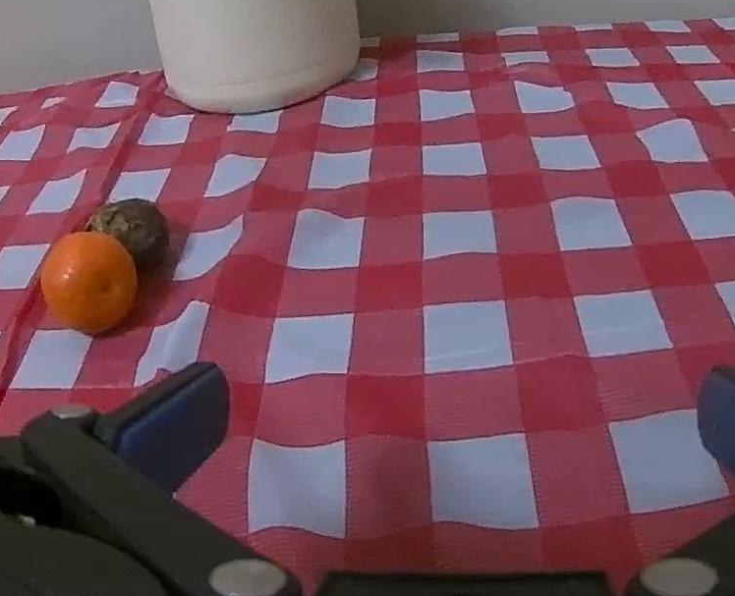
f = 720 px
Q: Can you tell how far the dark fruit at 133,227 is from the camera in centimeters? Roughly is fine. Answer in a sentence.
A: From the viewpoint of this photo, the dark fruit at 133,227 is 30 cm away.
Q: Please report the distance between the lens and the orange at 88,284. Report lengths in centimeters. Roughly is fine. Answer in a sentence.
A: The orange at 88,284 lies at roughly 26 cm from the camera.
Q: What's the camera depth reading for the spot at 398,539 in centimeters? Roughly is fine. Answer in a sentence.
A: The spot at 398,539 appears at a camera distance of 20 cm.
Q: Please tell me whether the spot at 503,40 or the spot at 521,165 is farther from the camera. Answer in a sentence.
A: Comparing how far the spot at 503,40 and the spot at 521,165 are from the camera, the farther is the spot at 503,40.
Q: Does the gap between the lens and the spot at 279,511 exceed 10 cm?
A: yes
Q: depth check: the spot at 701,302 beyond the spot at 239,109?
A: no
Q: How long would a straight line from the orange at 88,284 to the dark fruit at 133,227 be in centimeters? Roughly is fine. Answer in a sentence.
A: Taking depth into account, the orange at 88,284 and the dark fruit at 133,227 are 4 cm apart.
